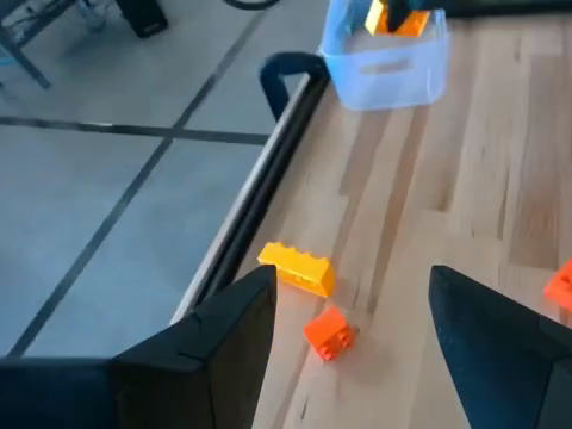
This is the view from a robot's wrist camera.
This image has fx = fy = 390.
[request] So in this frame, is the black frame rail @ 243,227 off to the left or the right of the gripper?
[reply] Left
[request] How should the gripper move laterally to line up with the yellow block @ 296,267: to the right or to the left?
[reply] Left
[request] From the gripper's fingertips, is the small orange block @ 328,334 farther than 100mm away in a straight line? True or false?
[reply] True
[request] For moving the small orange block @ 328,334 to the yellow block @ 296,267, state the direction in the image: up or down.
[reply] Up
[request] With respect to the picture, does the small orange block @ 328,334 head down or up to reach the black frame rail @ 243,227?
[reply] Up
